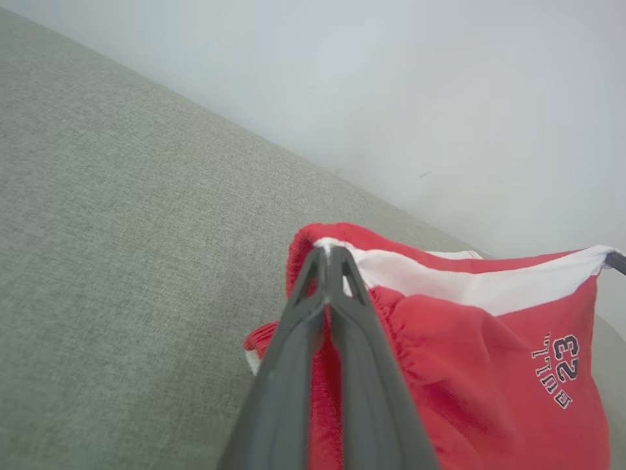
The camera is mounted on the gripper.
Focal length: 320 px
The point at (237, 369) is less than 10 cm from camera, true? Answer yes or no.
no
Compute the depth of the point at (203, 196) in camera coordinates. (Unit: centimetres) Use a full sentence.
Looking through the camera, the point at (203, 196) is about 20.8 cm away.
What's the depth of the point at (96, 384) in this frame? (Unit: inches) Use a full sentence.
Along the camera's viewing axis, the point at (96, 384) is 4.6 in out.
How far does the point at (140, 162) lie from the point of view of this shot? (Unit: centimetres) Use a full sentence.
Measured from the camera, the point at (140, 162) is 20.3 cm away.
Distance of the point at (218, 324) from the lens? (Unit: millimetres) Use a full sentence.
From the viewpoint of this photo, the point at (218, 324) is 155 mm away.
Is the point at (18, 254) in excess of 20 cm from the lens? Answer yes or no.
no
